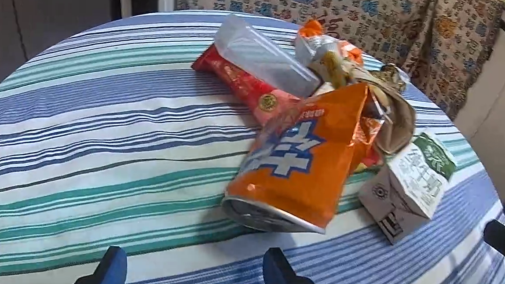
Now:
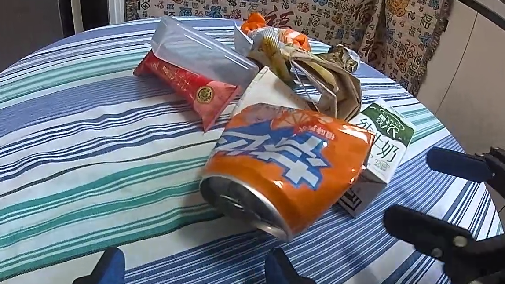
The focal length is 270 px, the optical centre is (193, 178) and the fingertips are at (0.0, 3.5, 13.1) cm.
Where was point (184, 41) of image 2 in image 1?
[251, 43]
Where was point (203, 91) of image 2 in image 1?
[266, 98]
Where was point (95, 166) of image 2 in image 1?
[152, 162]
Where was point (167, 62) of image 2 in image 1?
[231, 63]
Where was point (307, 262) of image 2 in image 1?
out of view
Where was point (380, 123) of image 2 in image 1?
[427, 155]
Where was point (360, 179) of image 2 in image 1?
[404, 209]
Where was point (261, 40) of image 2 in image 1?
[324, 53]
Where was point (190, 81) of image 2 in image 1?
[254, 86]
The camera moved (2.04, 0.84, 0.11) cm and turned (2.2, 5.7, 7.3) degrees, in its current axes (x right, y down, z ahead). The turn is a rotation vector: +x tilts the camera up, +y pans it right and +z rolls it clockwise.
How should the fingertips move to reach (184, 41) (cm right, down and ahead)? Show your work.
In image 1: (251, 43)
Lens distortion: too large to triangulate
Depth ~ 19.0 cm
Right of the camera ~ -0.7 cm
Down from the camera ~ -10.6 cm
Offset = (right, down, depth) - fingertips = (-0.7, -10.6, 19.0) - (0.0, 3.5, 13.1) = (-0.7, -14.1, 5.9) cm
If I closed now, would that point be between the fingertips? no
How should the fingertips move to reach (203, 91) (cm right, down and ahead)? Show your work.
In image 1: (266, 98)
Lens distortion: too large to triangulate
Depth ~ 19.6 cm
Right of the camera ~ 0.7 cm
Down from the camera ~ -6.6 cm
Offset = (right, down, depth) - fingertips = (0.7, -6.6, 19.6) - (0.0, 3.5, 13.1) = (0.7, -10.1, 6.5) cm
If I closed now, would that point be between the fingertips? no
